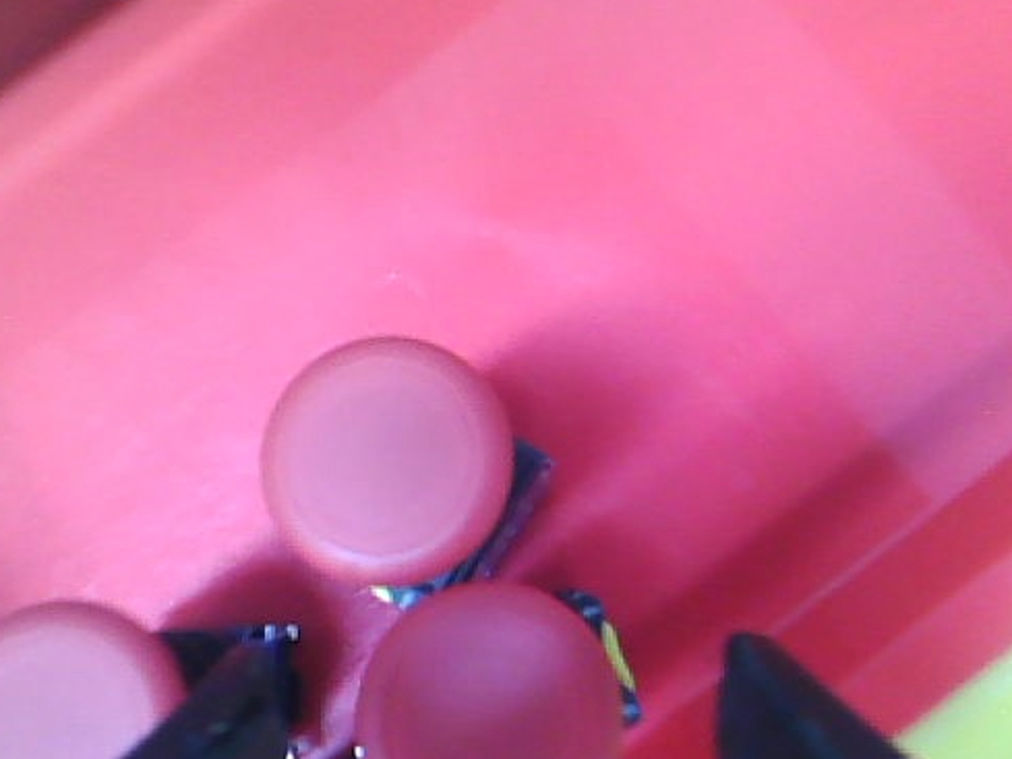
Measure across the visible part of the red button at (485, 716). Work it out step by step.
Real size ≈ 3.5 cm
Edges: (358, 698), (619, 736)
Size in pixels = sqrt((619 - 358)^2 + (736 - 698)^2) = 264 px
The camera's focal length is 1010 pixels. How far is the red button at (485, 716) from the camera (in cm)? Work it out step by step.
Depth = focal length * real size / size in pixels = 1010 * 3.5 / 264 = 13.4 cm
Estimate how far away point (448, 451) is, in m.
0.144
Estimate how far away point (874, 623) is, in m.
0.195
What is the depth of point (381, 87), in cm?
24.0
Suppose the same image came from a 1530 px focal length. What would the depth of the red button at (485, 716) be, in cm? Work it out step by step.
Depth = focal length * real size / size in pixels = 1530 * 3.5 / 264 = 20.3 cm
